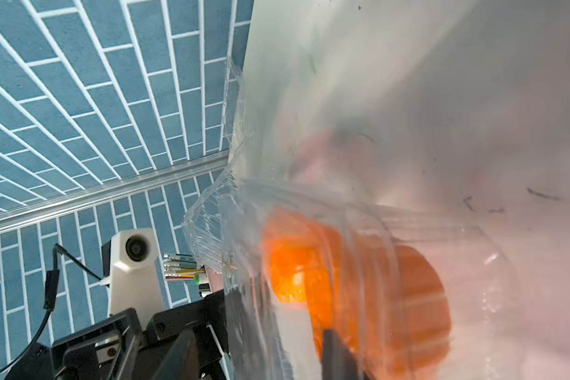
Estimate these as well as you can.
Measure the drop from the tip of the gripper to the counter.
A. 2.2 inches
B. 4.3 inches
B
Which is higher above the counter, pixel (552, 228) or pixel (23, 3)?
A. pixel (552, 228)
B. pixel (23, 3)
B
